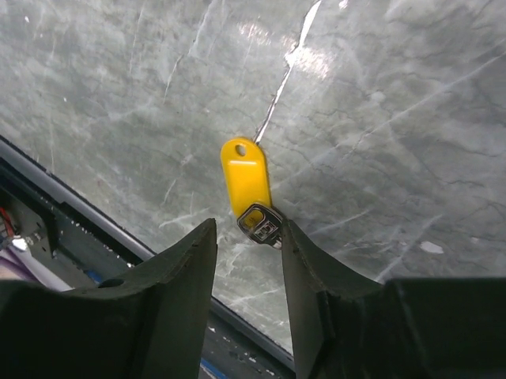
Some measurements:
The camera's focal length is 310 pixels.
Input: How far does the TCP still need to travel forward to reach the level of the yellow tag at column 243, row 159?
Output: 2.0 cm
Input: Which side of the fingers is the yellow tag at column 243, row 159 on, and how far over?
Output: 0.2 cm left
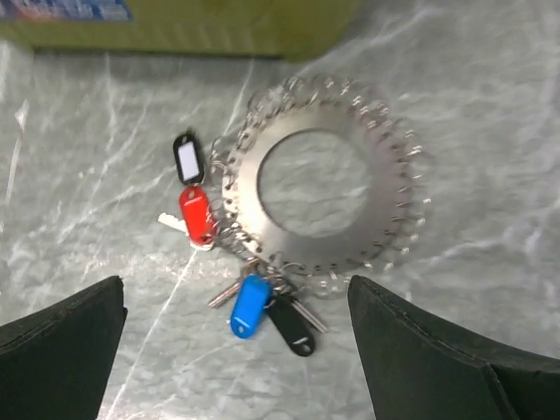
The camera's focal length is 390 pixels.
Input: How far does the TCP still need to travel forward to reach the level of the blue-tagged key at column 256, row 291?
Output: 6.5 cm
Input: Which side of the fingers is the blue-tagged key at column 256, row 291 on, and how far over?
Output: 1.0 cm right
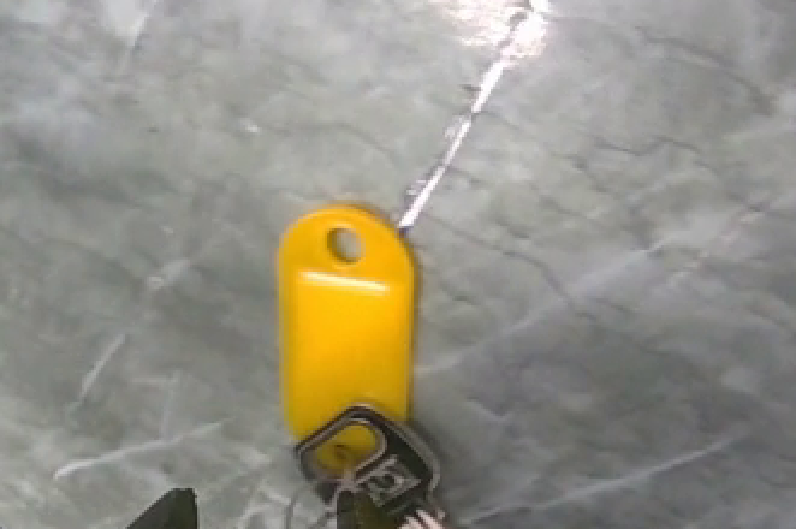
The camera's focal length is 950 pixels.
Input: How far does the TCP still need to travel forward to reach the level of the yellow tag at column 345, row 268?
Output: 2.7 cm
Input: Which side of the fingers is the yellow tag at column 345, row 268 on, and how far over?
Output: 1.3 cm right
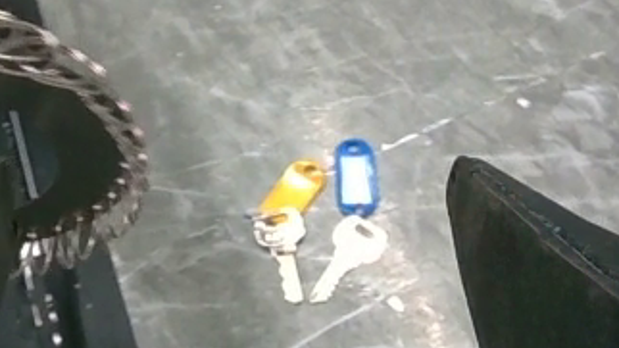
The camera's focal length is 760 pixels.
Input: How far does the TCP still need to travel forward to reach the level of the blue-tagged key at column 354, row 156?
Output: 16.6 cm
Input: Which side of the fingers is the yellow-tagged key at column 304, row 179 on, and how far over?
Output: 3.2 cm right
